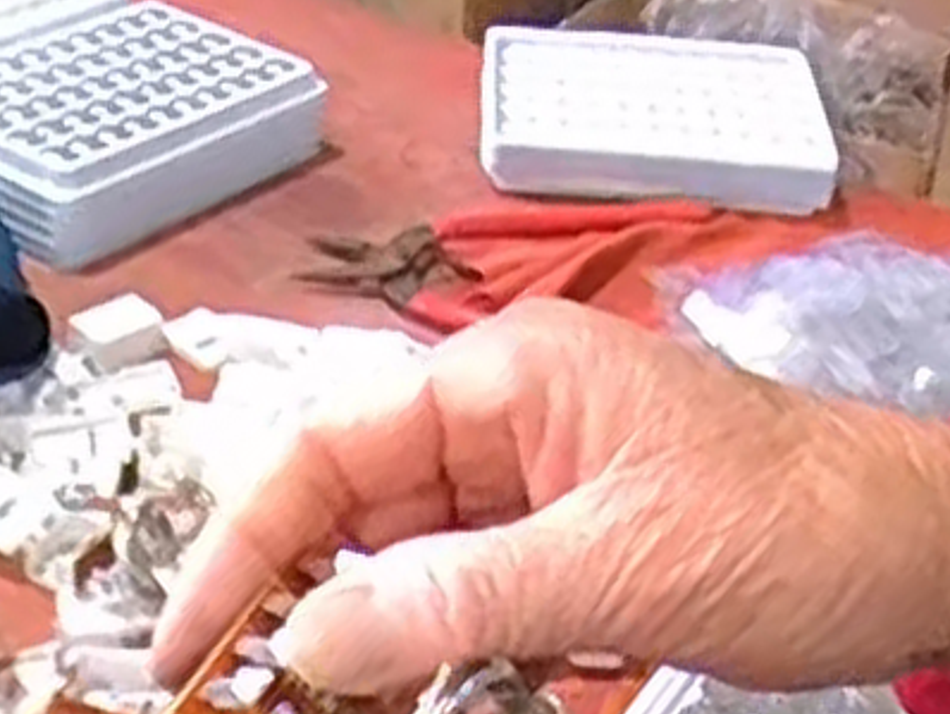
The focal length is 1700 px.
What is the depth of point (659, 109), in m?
0.639
